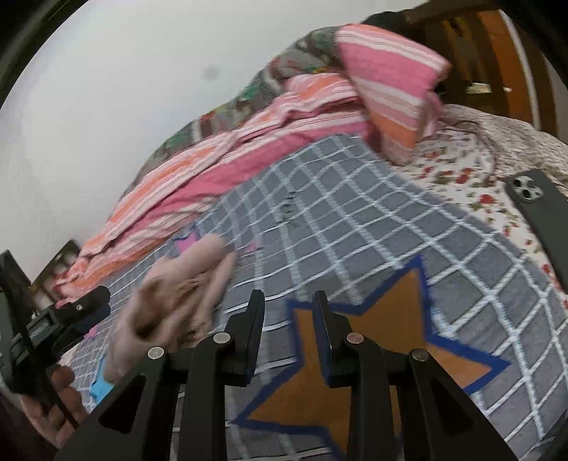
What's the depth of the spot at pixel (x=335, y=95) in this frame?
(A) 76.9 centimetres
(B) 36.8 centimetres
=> (B) 36.8 centimetres
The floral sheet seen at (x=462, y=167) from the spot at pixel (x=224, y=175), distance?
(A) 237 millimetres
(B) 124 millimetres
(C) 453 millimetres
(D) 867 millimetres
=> (C) 453 millimetres
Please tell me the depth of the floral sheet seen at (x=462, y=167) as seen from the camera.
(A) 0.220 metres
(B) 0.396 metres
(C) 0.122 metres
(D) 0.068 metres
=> (A) 0.220 metres
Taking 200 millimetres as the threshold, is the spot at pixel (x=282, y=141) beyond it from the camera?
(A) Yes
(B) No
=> (A) Yes
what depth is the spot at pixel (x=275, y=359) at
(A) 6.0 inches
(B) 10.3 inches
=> (A) 6.0 inches
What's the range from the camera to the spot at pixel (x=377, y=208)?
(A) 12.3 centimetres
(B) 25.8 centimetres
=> (B) 25.8 centimetres
